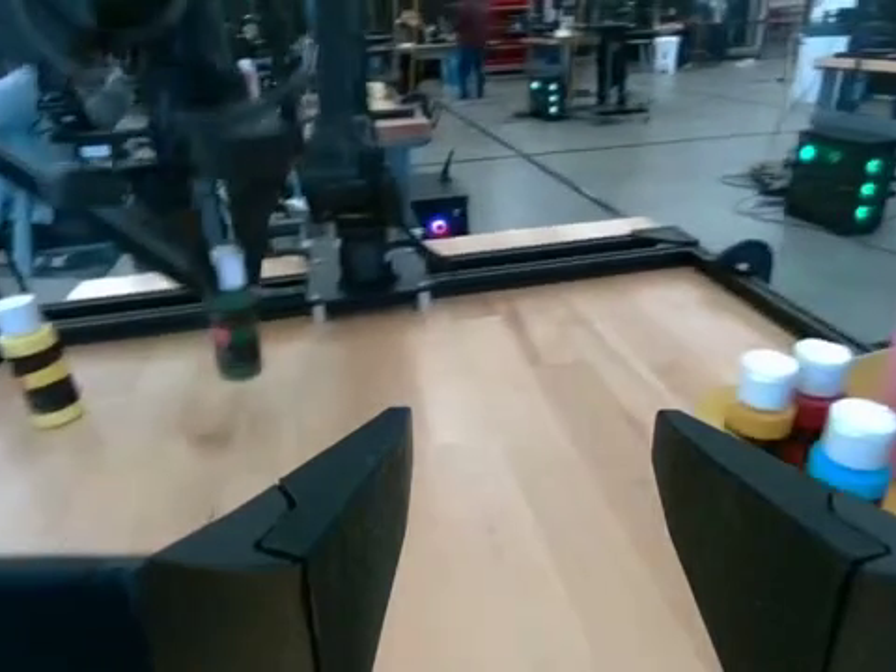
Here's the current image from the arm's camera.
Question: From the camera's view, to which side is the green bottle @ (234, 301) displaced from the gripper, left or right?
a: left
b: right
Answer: a: left

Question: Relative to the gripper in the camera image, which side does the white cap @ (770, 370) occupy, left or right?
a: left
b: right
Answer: b: right

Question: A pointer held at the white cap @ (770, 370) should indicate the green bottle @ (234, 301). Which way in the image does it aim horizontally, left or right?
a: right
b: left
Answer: b: left

